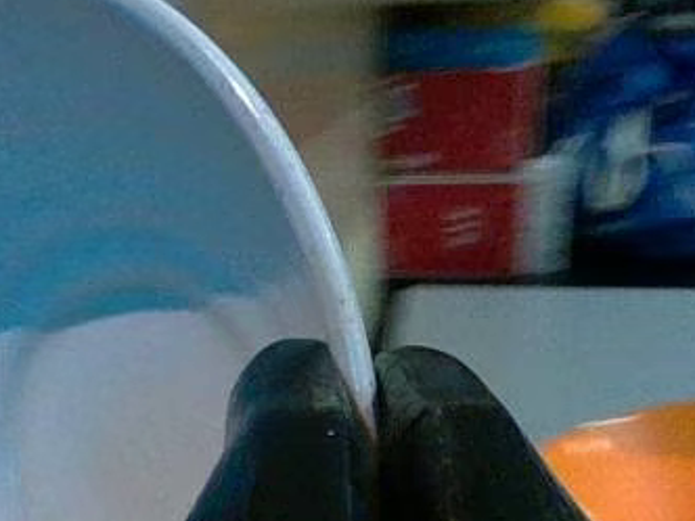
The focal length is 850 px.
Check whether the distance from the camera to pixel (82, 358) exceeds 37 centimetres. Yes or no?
no
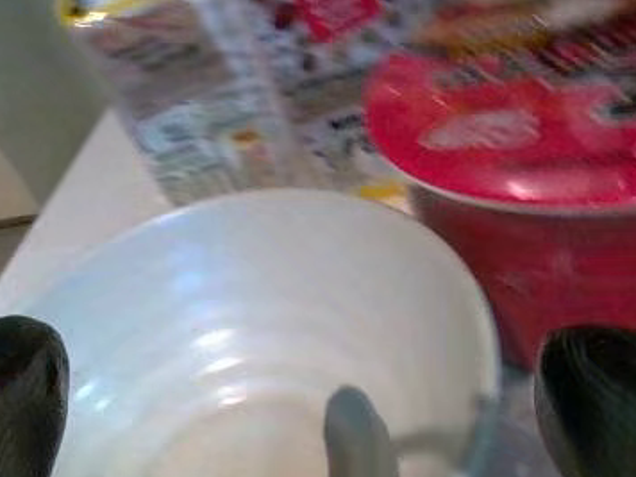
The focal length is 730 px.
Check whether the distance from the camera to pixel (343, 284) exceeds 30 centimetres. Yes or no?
no
